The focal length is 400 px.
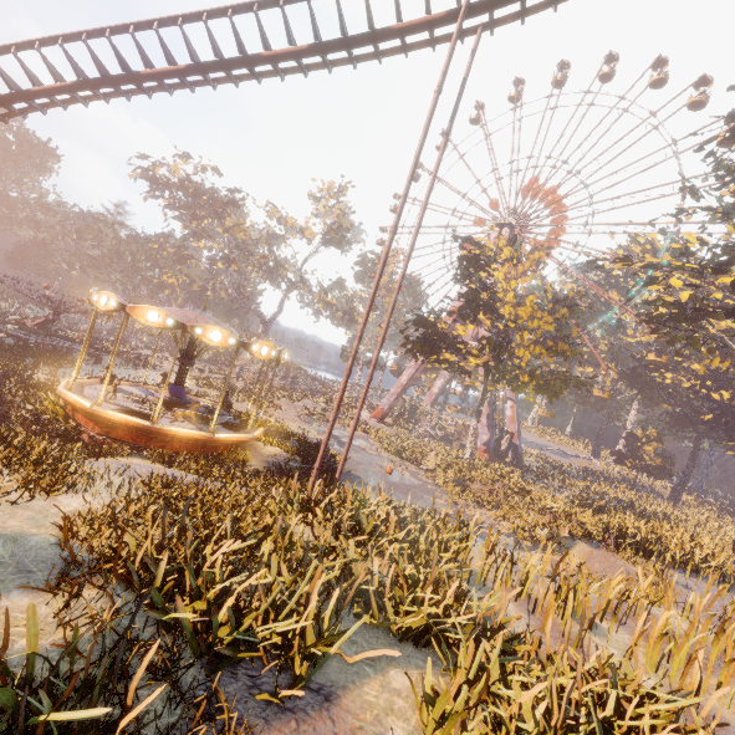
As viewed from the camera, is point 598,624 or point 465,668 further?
point 598,624

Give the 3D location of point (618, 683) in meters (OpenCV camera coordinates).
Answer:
(3.84, 4.84, 6.09)

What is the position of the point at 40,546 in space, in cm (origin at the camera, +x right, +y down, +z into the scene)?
(-484, 265, 588)

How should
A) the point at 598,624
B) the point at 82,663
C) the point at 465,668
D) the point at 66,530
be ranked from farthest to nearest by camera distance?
1. the point at 598,624
2. the point at 66,530
3. the point at 465,668
4. the point at 82,663

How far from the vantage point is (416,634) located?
251 inches

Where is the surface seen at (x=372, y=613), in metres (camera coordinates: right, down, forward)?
(0.08, 4.12, 6.65)

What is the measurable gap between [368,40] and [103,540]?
15.1 meters

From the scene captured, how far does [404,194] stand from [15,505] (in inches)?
416

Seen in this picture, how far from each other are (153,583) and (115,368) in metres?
28.6

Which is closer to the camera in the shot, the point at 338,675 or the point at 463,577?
the point at 338,675

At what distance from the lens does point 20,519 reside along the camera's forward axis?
6.37m

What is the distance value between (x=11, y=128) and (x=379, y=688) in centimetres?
9791

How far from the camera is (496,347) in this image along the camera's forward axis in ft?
83.9

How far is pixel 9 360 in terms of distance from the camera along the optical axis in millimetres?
20819

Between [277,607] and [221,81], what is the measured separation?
1765 centimetres

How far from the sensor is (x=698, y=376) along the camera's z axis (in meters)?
45.0

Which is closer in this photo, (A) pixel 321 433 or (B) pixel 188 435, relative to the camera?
(B) pixel 188 435

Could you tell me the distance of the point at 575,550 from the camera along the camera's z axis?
58.5ft

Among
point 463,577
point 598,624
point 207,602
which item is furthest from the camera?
point 598,624

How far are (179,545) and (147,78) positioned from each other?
16012mm

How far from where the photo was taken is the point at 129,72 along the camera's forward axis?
559 inches

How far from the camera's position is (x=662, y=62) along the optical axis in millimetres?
41866

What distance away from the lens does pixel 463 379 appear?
5952cm
